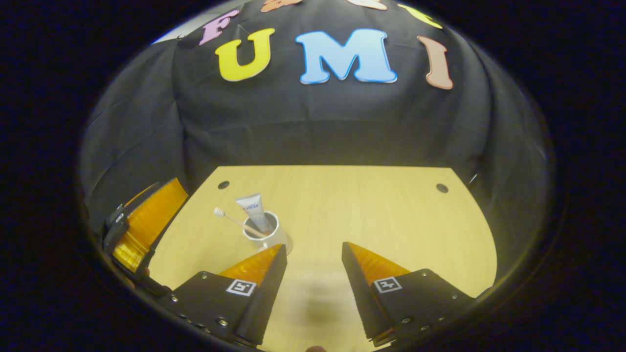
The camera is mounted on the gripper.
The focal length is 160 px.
1. Which one's nearer, the point at 425,93 or the point at 252,138? Reply in plain English.
The point at 425,93 is closest.
2. Distance between the point at 433,155 and the point at 238,140 please
Reply in plain English.
They're about 94.9 centimeters apart.
3. Would you say the point at 238,140 or the point at 433,155 is farther from the camera? Reply in plain English.
the point at 238,140
